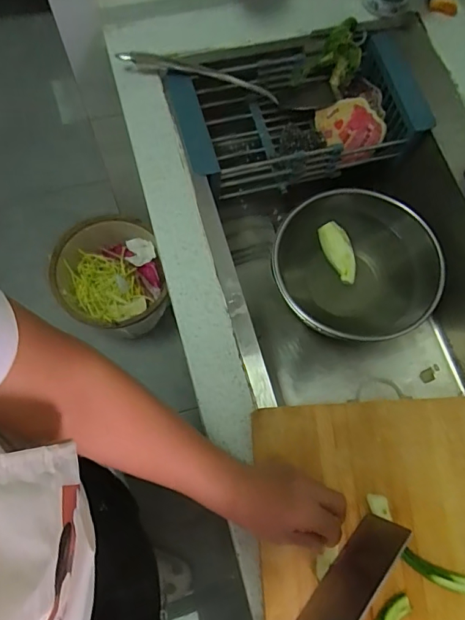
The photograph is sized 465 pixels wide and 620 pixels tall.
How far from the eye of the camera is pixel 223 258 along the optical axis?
23.80 inches

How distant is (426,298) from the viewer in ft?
2.222

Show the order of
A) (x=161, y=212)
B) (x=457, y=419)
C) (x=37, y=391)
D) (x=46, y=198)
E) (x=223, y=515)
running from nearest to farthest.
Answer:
(x=37, y=391) < (x=223, y=515) < (x=457, y=419) < (x=161, y=212) < (x=46, y=198)

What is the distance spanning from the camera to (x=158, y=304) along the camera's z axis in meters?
1.095

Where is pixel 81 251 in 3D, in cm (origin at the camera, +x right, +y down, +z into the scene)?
(-39.9, -15.4, 119.4)

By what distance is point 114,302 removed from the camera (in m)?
1.191

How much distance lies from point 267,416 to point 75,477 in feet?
0.895

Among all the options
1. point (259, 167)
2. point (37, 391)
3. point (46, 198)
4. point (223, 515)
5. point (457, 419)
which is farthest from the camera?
point (46, 198)

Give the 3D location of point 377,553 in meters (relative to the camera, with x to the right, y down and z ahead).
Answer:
(0.136, 0.228, 0.426)

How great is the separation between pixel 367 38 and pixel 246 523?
0.759 m

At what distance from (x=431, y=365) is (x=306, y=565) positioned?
1.437ft

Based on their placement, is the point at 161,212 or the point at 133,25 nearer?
the point at 161,212

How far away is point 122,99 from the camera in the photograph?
2.187 feet

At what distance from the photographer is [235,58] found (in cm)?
72.3

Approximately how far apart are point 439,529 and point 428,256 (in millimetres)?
392

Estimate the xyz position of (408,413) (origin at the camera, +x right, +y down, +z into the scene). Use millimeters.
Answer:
(203, 119, 522)

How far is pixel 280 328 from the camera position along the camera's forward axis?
0.778m

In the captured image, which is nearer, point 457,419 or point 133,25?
point 457,419

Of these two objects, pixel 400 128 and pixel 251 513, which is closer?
pixel 251 513

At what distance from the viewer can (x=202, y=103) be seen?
768 millimetres

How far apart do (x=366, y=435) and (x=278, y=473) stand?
0.408ft

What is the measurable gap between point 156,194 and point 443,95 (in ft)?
1.564

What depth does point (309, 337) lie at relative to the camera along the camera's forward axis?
776 mm
